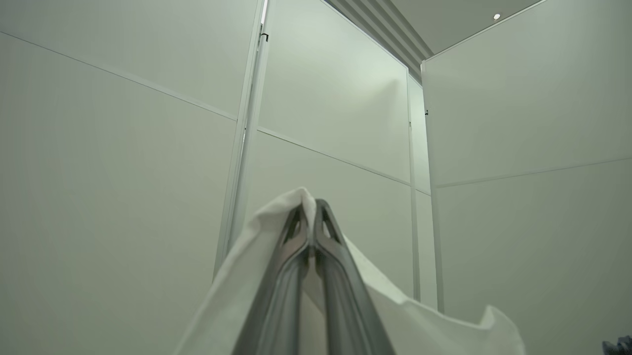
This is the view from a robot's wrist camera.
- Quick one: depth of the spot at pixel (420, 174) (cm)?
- About 148.8 cm.
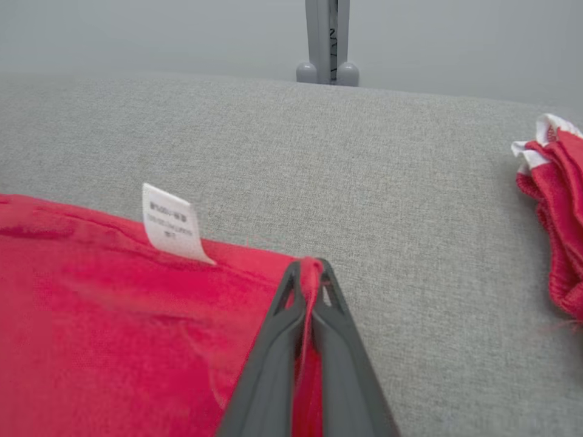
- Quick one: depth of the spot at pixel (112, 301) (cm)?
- About 15.4 cm.
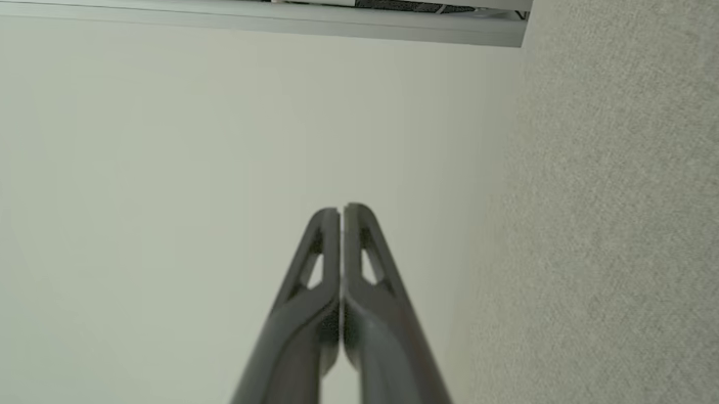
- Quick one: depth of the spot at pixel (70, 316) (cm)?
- About 92.7 cm.
